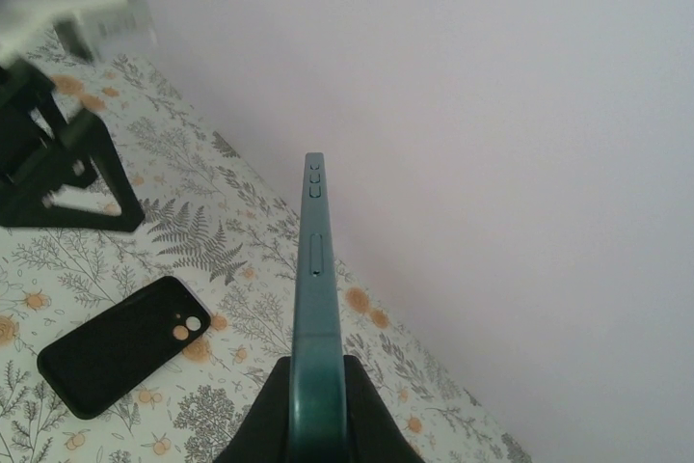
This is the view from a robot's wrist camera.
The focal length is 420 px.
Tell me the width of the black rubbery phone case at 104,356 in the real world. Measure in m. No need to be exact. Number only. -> 0.08
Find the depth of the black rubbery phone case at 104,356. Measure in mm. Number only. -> 382
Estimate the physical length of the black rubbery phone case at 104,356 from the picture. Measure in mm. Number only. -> 153
